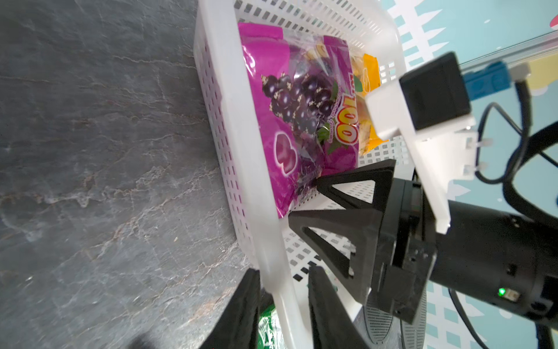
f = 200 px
1. Range to the surface at (95, 250)? Report lengths in meters.
0.127
2. How far back from the lens is the surface at (419, 71)? Report lengths in meters.
0.104
3. Estimate the true distance between the surface at (384, 38) and the surface at (467, 223). Report lengths in meters.
0.292
4. Give the depth of the surface at (144, 178) relative to the camera. Report lengths in meters.
0.147
